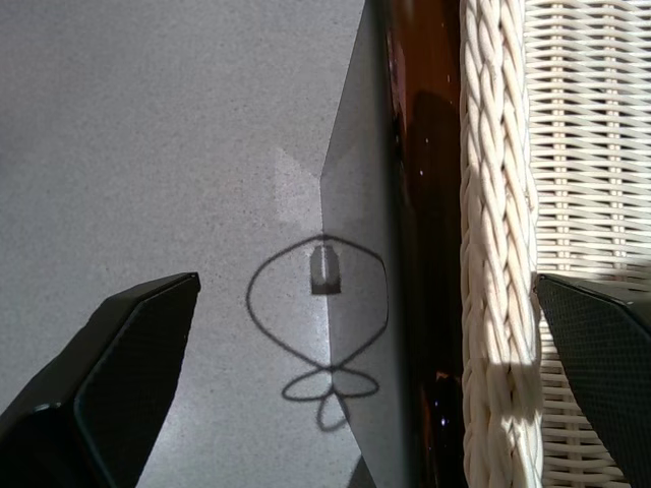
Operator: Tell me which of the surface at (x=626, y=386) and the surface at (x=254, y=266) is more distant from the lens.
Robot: the surface at (x=254, y=266)
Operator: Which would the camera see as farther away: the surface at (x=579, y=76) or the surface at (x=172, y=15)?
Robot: the surface at (x=172, y=15)
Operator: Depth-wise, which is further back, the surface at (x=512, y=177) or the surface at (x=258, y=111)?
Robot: the surface at (x=258, y=111)
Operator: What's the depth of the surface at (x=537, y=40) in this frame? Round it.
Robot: around 7 inches
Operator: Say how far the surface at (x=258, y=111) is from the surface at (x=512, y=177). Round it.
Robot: around 19 inches
